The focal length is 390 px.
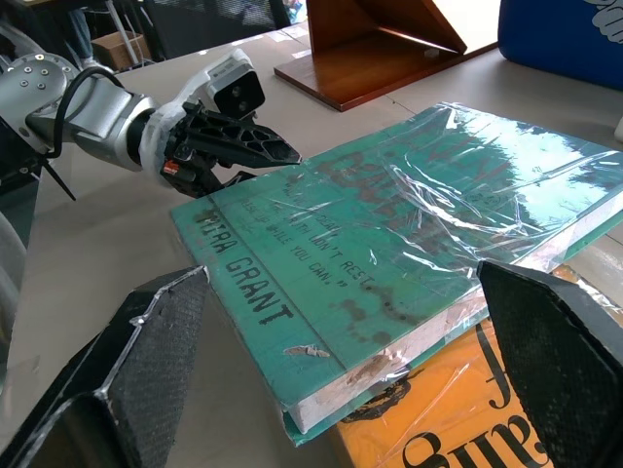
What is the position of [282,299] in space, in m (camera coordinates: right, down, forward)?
(-0.010, 0.030, 0.175)

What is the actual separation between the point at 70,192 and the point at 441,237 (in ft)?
1.138

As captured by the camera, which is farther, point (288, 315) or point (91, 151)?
point (91, 151)

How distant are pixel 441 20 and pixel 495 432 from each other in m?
0.431

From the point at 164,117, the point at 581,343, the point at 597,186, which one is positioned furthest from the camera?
the point at 164,117

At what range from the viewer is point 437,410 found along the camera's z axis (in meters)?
0.159

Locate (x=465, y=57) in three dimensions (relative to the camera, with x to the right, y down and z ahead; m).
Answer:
(0.201, -0.222, 0.473)

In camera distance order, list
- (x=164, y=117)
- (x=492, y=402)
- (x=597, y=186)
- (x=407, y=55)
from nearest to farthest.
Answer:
1. (x=492, y=402)
2. (x=597, y=186)
3. (x=164, y=117)
4. (x=407, y=55)

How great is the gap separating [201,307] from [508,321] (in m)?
0.074

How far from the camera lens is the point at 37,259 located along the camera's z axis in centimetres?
31.1

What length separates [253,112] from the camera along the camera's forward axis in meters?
0.318

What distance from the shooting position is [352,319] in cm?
15.9

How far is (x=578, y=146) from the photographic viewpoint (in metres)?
0.234

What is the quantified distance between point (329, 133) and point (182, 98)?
0.498 feet

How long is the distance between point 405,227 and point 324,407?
0.330 feet

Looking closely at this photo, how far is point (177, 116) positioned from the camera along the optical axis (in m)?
0.272

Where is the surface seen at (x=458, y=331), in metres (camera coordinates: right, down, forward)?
(0.070, 0.045, 0.174)

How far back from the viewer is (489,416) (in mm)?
155

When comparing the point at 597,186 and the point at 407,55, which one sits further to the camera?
the point at 407,55

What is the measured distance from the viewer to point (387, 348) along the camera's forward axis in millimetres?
149

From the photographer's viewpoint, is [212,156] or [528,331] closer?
[528,331]

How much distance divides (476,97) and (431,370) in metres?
0.334

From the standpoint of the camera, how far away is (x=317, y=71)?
1.620 feet
